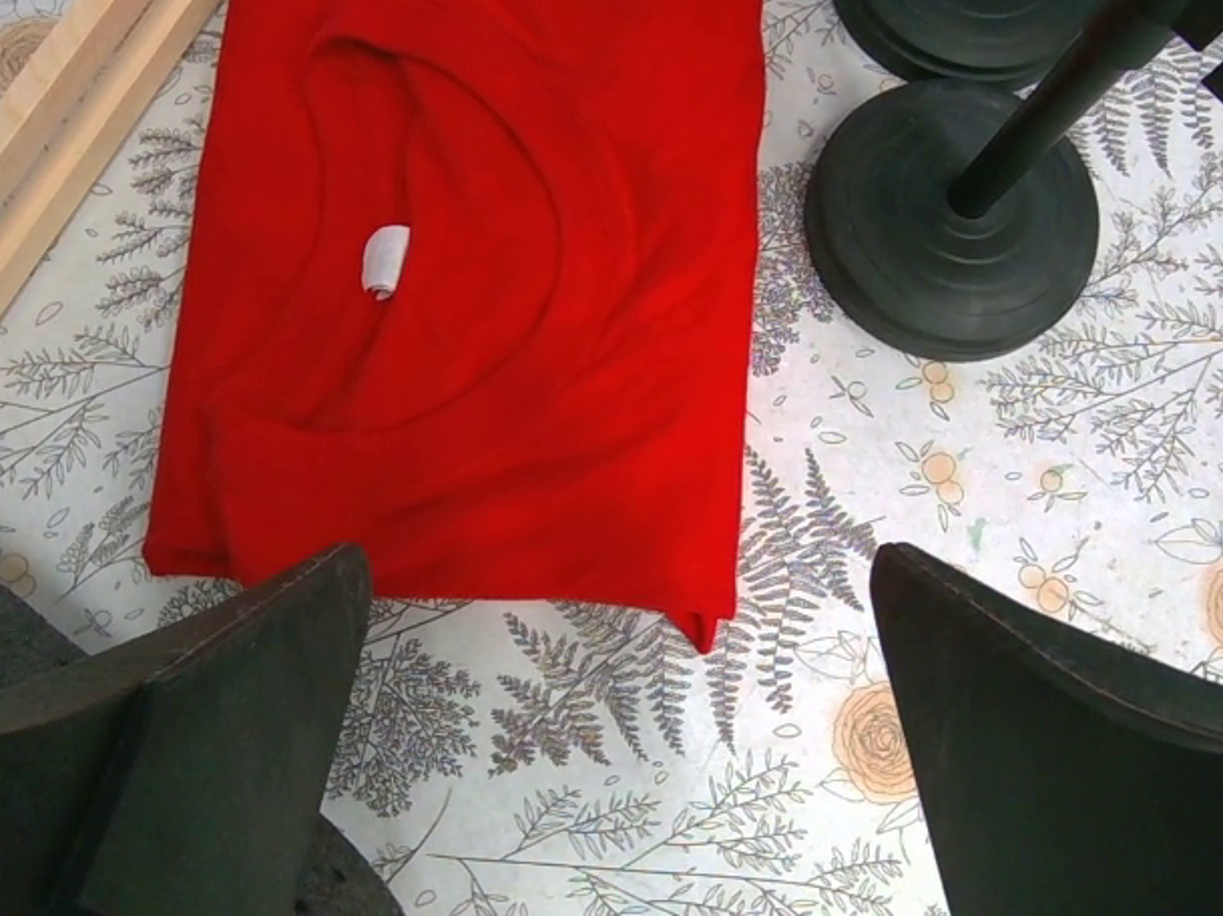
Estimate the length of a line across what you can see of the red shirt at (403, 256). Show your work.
Real span ~ 19.8 cm
Edges: (192, 227), (749, 305)
Span in the image = sqrt((749 - 192)**2 + (305 - 227)**2) = 562 px
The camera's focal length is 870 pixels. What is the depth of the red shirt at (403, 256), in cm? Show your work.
Depth = focal length * real span / span in the image = 870 * 19.8 / 562 = 30.7 cm
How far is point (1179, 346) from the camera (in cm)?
33.0
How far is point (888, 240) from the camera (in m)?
0.312
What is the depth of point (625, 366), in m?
0.294
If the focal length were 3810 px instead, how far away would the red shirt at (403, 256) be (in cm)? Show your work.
Depth = focal length * real span / span in the image = 3810 * 19.8 / 562 = 134.2 cm
